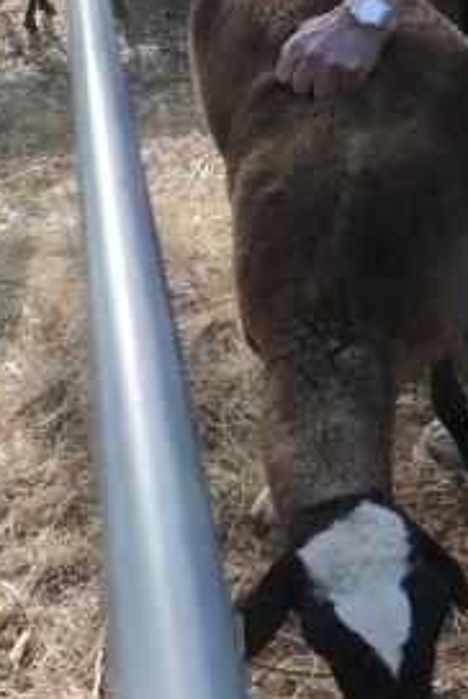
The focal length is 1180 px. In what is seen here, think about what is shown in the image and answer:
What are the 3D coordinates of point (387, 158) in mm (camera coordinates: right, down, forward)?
(352, -440, 2702)

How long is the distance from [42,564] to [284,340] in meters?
1.10

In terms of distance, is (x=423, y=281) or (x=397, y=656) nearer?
(x=397, y=656)

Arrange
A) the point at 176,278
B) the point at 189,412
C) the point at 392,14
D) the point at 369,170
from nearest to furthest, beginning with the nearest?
the point at 189,412 < the point at 392,14 < the point at 369,170 < the point at 176,278

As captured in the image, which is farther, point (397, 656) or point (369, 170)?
point (369, 170)

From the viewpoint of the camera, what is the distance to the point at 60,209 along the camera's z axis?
5.60 m

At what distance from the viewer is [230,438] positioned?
3697mm

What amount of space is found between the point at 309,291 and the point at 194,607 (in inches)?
81.4

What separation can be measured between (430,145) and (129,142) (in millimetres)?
1879

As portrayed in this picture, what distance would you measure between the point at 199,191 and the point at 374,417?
316 cm

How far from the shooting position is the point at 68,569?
10.8ft

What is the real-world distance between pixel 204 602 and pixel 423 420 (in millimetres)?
3162

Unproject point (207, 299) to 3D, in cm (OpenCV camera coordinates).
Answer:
(-10, -19, 454)

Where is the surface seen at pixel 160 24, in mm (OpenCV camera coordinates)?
(-524, -2355, 8332)

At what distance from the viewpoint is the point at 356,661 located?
222 cm

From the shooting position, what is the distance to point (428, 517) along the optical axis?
3321mm

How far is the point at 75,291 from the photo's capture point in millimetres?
4707

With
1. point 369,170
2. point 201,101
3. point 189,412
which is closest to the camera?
point 189,412

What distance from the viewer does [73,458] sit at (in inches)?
147

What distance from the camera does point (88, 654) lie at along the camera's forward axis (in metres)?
3.01

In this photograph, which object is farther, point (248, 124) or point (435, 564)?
point (248, 124)

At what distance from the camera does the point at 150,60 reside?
7.63 metres

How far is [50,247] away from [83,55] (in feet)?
13.3
